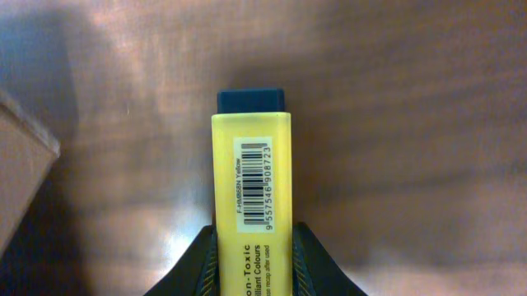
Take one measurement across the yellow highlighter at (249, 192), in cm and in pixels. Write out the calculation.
Physical size ~ 2.1 cm
Edge pixels: (215, 193), (290, 191)
Size in the image = sqrt((290 - 215)**2 + (193 - 191)**2) = 75 px
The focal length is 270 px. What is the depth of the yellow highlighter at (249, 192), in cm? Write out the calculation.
Depth = focal length * physical size / size in the image = 270 * 2.1 / 75 = 7.6 cm
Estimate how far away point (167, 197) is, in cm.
10.3
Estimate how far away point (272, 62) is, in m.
0.094
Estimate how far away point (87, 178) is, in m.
0.106
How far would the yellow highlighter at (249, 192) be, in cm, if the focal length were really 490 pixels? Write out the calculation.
Depth = focal length * physical size / size in the image = 490 * 2.1 / 75 = 13.7 cm
